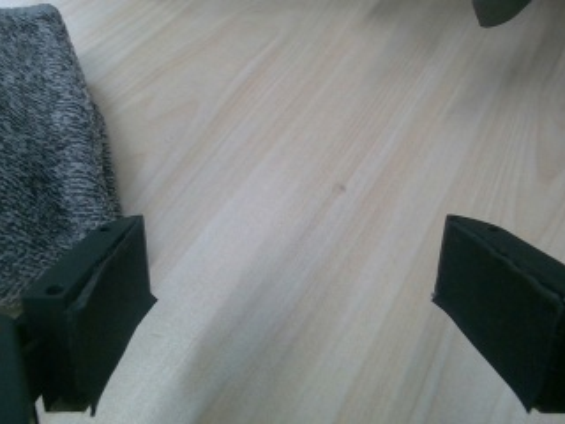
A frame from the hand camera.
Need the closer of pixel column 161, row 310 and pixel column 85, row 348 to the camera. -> Pixel column 85, row 348.
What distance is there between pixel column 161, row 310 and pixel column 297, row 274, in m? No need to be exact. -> 0.06 meters.
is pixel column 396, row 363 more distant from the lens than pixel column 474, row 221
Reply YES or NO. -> YES.
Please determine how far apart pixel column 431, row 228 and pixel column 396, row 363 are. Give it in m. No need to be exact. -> 0.06 meters.
